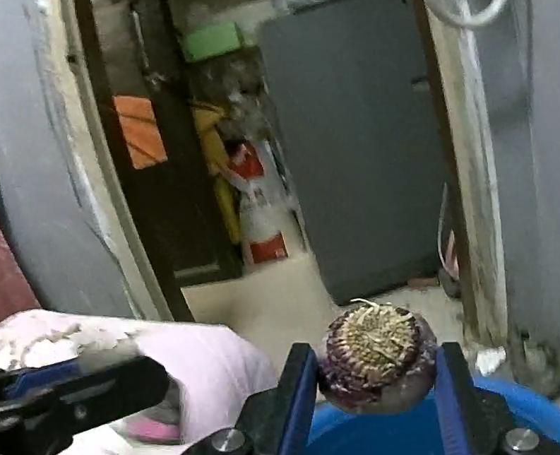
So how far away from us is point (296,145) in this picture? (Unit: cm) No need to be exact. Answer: Approx. 113 cm.
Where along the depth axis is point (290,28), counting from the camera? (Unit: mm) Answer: Approx. 1027 mm.
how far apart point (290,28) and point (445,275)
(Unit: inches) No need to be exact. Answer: Approx. 32 in.
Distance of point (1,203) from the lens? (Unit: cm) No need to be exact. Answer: Approx. 79 cm.
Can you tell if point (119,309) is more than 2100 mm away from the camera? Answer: Nope.
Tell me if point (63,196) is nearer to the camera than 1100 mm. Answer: Yep.
